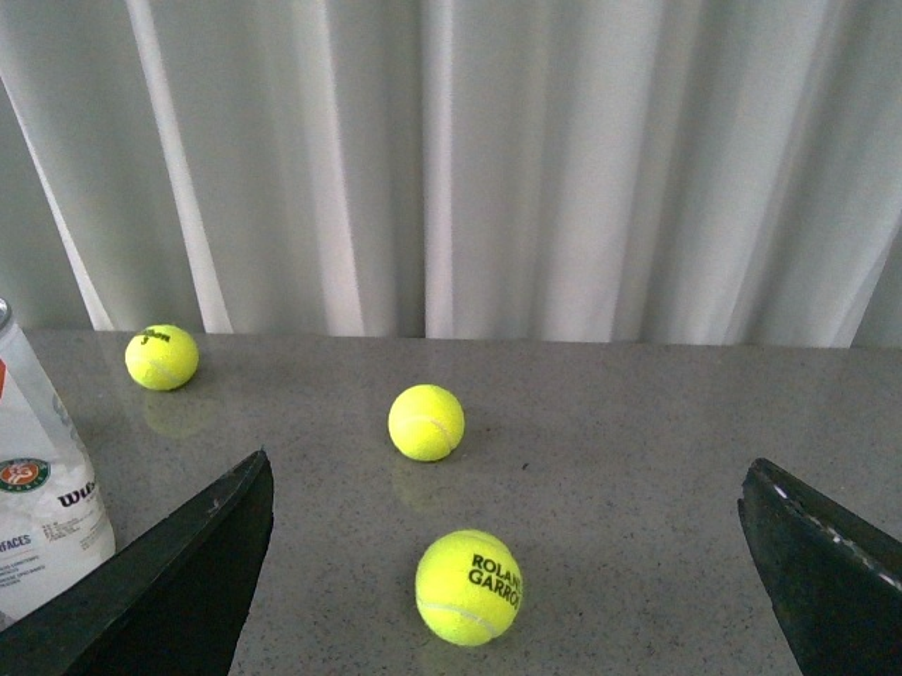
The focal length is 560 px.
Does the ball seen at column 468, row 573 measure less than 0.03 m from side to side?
no
